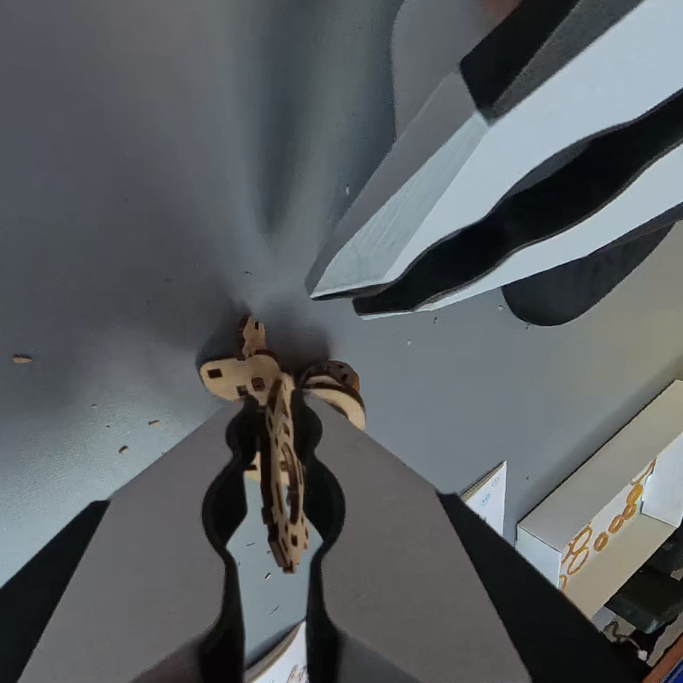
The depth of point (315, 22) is six inches.
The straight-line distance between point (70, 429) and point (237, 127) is four inches.
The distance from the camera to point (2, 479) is five inches.
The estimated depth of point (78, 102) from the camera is five inches.
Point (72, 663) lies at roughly two inches from the camera.
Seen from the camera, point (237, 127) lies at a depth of six inches.
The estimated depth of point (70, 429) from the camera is five inches.
